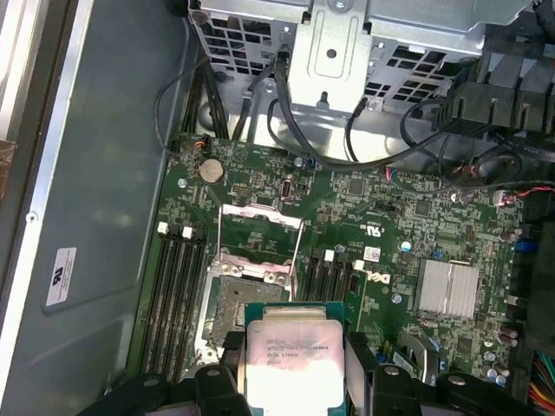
- spatial distance the point at x=270, y=283 to the silver heatsink at x=448, y=287: 0.14 metres
- viewer distance to the cpu cover at x=261, y=227: 0.29 metres
- the silver heatsink at x=448, y=287 vs the point at x=29, y=242 depth delta: 0.13 metres
- camera depth of the point at x=14, y=334: 0.14 metres
- depth at the point at x=395, y=347: 0.26 metres
- true distance the cpu cover at x=261, y=227 to the point at x=232, y=20: 0.16 metres
- extra depth of the point at x=326, y=121 over the point at x=232, y=20: 0.08 metres
- the point at x=229, y=113 depth value: 0.32 metres
